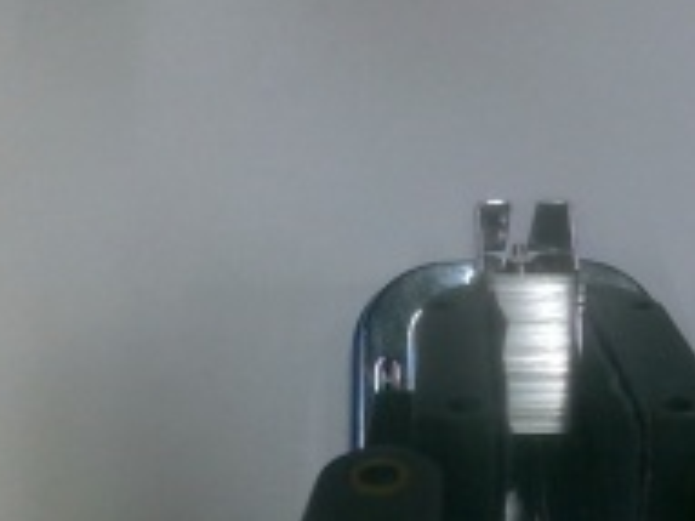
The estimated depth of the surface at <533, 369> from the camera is 9.1 centimeters.
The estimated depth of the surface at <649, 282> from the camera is 15.3 centimeters.
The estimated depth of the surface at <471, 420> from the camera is 7.4 centimeters.
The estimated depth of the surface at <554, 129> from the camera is 17.5 centimeters.
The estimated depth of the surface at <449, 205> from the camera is 16.8 centimeters.
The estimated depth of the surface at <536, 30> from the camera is 19.1 centimeters.
